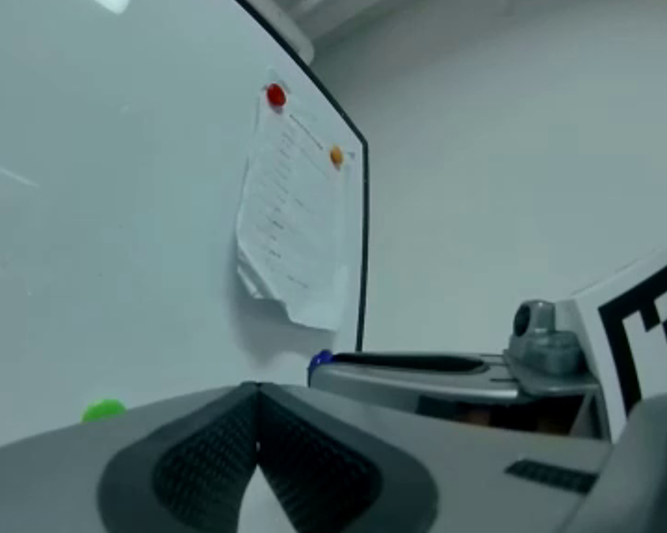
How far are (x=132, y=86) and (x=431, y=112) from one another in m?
1.401

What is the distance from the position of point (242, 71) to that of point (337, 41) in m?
1.999

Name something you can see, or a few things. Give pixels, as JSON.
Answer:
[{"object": "green magnet", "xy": [104, 413]}]

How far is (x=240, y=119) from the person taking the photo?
0.819 ft

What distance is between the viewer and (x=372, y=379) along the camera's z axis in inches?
5.29

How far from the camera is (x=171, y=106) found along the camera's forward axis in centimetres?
17.9

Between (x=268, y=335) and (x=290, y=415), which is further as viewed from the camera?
(x=268, y=335)

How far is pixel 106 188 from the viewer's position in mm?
135

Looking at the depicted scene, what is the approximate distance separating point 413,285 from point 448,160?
21.57 inches

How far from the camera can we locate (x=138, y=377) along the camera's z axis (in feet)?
0.488

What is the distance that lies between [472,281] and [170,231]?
104.6cm

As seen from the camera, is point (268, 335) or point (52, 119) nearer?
point (52, 119)

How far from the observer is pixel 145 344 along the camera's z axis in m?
0.156

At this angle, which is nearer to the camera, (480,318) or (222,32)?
(222,32)

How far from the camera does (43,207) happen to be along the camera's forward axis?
0.328 feet

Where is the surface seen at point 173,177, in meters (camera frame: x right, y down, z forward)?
(-0.118, -0.068, 0.181)

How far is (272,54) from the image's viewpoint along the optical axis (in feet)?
1.018

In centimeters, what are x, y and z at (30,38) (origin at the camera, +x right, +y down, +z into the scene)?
(-18.2, -14.9, 7.6)
